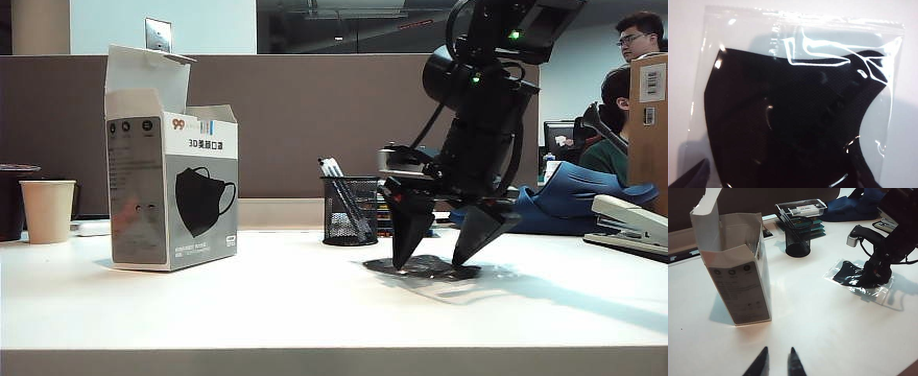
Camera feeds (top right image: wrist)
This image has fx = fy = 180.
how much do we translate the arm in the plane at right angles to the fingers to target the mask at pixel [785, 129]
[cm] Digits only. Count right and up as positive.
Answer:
(0.3, 1.3)
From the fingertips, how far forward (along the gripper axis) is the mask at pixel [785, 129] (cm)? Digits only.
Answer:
1.2
